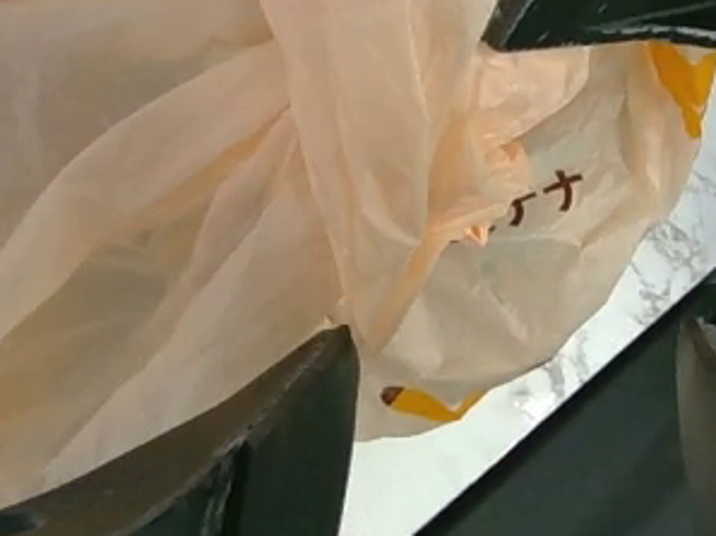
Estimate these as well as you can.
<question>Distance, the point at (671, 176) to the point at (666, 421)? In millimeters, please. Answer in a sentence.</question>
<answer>The actual distance between the point at (671, 176) and the point at (666, 421) is close to 303 mm.</answer>
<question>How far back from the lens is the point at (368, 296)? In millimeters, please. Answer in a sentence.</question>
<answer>From the lens, the point at (368, 296) is about 132 mm away.</answer>
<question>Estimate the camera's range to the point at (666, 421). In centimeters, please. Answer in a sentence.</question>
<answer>Relative to the camera, the point at (666, 421) sits at a depth of 45.7 cm.</answer>
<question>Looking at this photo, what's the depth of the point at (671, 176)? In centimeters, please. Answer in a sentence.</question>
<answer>Seen from the camera, the point at (671, 176) lies at a depth of 18.5 cm.</answer>
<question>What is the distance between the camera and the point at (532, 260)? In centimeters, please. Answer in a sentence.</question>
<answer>The point at (532, 260) has a depth from the camera of 19.9 cm.</answer>
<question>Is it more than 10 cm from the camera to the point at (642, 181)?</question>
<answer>Yep.</answer>
